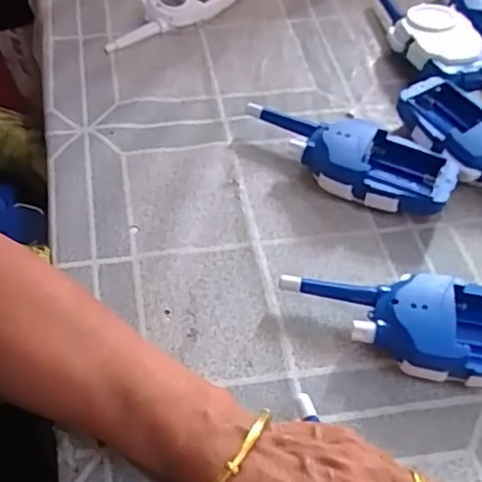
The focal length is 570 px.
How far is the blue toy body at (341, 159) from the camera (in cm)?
43.9
